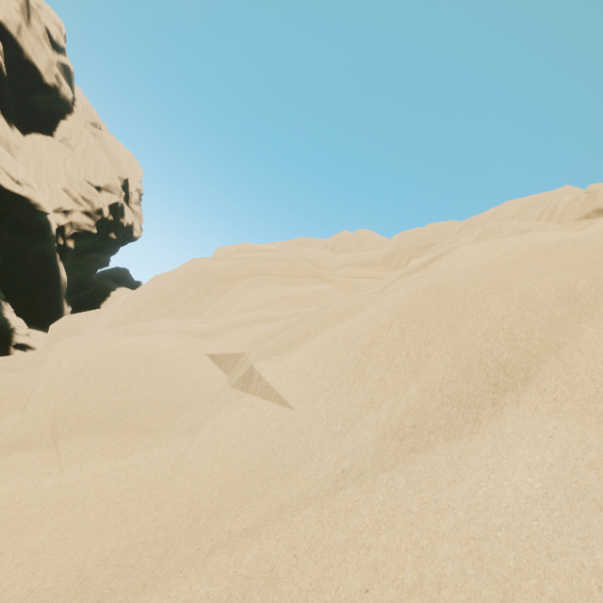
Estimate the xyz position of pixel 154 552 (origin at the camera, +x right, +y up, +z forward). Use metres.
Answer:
(-0.69, -1.18, 1.42)

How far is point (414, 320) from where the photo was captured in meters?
2.11

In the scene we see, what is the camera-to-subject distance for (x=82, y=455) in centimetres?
237

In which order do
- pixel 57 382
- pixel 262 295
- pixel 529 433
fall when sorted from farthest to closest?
pixel 262 295 → pixel 57 382 → pixel 529 433

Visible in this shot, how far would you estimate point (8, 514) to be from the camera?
6.31ft

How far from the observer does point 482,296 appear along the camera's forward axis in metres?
2.06

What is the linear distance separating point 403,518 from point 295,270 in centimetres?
563

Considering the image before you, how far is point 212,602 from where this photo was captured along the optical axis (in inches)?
41.6

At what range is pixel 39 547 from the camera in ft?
5.42

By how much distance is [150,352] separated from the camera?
3666mm

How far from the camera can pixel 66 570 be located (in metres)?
1.49

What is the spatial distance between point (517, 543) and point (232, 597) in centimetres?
95

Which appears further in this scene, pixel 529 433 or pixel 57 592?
pixel 57 592

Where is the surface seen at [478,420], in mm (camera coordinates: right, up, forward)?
(809, -546, 1381)

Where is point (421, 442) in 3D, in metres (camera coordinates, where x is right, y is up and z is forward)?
(0.56, -0.65, 1.39)

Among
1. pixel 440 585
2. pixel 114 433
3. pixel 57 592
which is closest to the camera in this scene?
pixel 440 585

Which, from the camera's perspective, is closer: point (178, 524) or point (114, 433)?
point (178, 524)

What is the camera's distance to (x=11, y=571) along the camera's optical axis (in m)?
1.54

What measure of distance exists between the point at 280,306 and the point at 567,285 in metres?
3.68

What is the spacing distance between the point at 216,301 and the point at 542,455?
16.6ft

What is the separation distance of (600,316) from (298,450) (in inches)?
72.8

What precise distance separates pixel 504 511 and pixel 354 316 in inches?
74.3

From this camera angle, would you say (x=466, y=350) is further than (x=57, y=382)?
No
